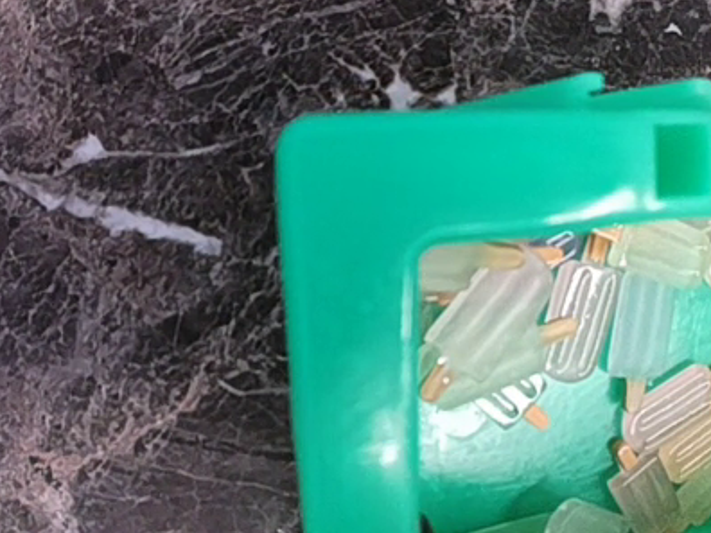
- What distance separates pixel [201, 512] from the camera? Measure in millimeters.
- approximately 156 millimeters
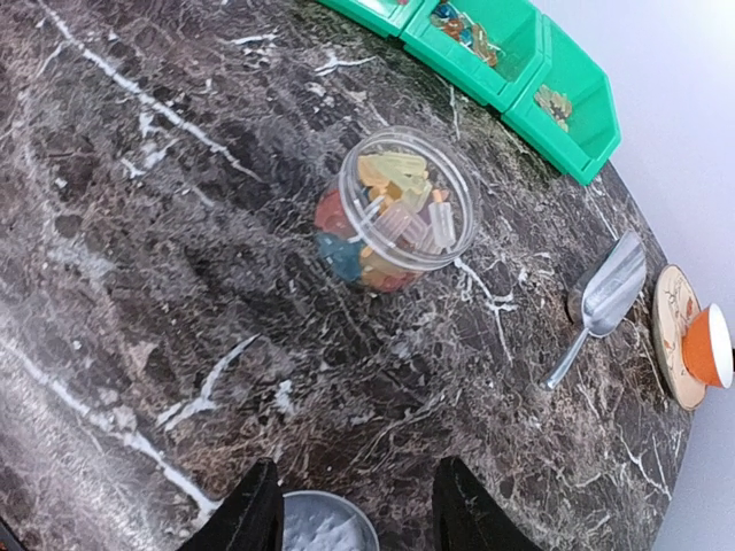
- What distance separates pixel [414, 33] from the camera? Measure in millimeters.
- approximately 298 millimeters
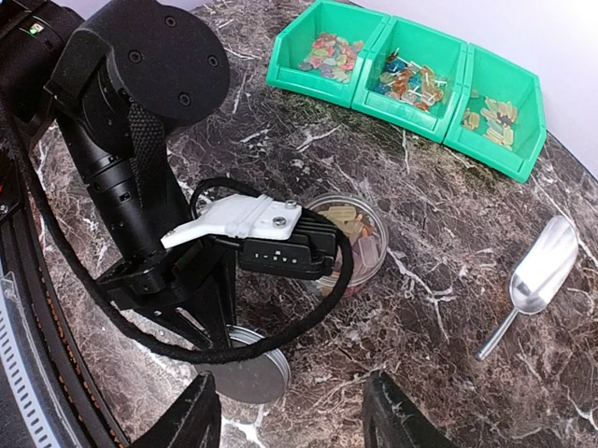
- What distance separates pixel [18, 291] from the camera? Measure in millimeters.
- approximately 305 millimeters
